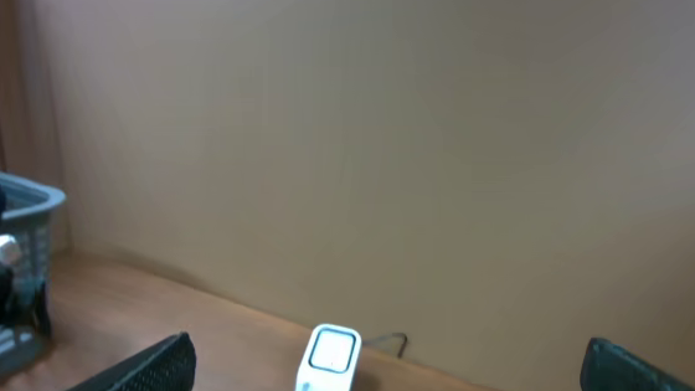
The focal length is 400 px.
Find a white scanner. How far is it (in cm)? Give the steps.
Location: (327, 369)
Edge pixels: (302, 362), (354, 374)
Apparent span = sqrt((354 - 302)**2 + (374 - 362)**2) = 53 px
Physical span ~ 9.1 cm
Depth = focal length * physical span / apparent span = 400 * 9.1 / 53 = 68.7 cm
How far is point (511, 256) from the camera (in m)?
0.677
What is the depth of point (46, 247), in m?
0.643
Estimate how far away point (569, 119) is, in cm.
58.2
